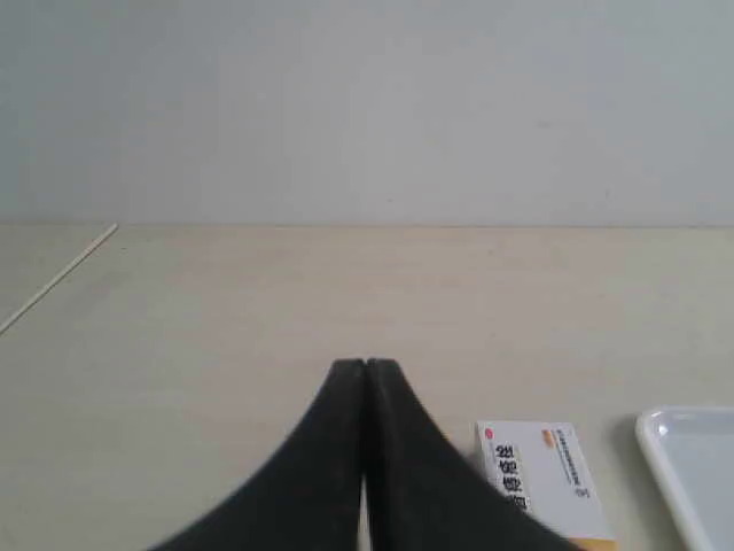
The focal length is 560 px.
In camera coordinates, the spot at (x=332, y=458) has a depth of 7.8 cm.
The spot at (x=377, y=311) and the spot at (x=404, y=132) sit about 23.1 cm from each other.
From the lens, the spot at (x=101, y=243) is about 68.1 cm away.
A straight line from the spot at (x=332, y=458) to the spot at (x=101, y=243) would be 68.0 cm long.
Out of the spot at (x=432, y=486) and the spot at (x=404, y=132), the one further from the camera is the spot at (x=404, y=132).
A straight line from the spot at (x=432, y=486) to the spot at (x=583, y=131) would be 64.1 cm long.
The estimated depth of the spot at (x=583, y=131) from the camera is 64.4 cm.
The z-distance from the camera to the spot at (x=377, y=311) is 52.8 cm.
